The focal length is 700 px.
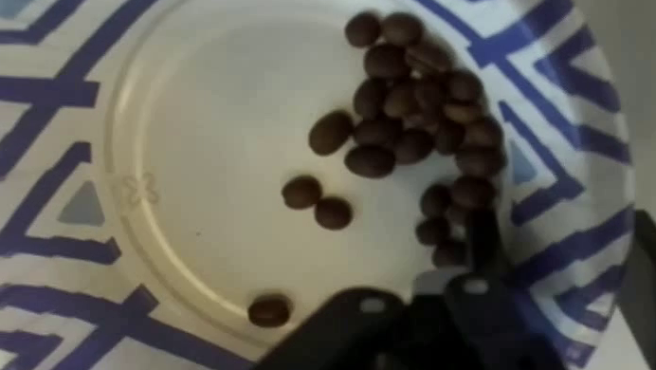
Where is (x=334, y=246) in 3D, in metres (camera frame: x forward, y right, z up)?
(0.189, 0.002, -0.017)

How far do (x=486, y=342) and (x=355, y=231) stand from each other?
0.288ft

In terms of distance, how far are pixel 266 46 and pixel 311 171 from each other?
0.033 meters

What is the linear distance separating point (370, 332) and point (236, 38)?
0.304 ft

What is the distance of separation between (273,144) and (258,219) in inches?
0.84

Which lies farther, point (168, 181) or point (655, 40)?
point (168, 181)

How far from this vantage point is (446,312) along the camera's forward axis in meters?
0.122

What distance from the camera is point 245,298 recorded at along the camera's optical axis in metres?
0.198

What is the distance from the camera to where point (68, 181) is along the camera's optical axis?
0.182m

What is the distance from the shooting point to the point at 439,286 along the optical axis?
0.137m

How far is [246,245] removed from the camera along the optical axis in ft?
0.634

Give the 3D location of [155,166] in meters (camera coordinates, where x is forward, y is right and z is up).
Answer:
(0.191, -0.044, 0.005)

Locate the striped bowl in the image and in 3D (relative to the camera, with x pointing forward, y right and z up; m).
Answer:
(224, 103), at (0.183, -0.026, 0.021)

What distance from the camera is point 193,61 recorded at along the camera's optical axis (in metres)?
0.181

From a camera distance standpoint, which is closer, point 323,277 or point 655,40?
point 655,40

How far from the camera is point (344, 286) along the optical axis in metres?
0.192

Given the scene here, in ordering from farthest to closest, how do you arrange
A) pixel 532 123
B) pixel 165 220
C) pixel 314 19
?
pixel 165 220
pixel 314 19
pixel 532 123

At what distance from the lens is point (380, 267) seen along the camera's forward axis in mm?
188
